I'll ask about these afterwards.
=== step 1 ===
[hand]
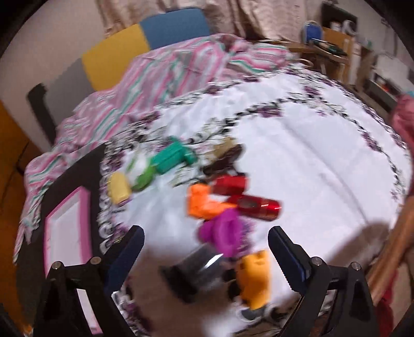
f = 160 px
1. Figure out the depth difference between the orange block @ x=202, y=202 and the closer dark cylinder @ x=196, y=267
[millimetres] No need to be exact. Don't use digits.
Sixty-seven millimetres.
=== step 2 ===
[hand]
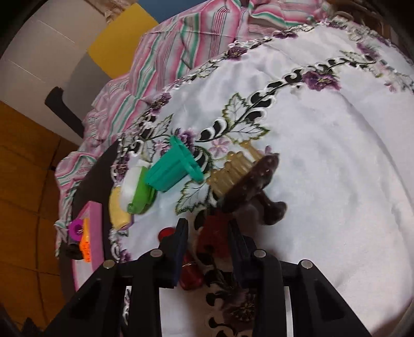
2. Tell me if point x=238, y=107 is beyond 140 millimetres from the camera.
Yes.
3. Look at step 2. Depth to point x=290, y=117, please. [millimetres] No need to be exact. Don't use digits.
One hundred fifty-two millimetres.
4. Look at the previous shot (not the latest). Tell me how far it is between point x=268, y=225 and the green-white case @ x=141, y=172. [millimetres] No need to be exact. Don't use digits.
One hundred ninety-eight millimetres.
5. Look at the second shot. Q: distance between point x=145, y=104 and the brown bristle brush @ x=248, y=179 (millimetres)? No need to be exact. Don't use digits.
Five hundred nine millimetres.
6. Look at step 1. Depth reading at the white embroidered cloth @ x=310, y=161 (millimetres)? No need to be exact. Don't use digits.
Two hundred twenty-seven millimetres.
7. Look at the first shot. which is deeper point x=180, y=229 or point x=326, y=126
Point x=326, y=126.
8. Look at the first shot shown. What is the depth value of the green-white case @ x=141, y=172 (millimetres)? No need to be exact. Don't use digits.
Two hundred thirty-two millimetres.
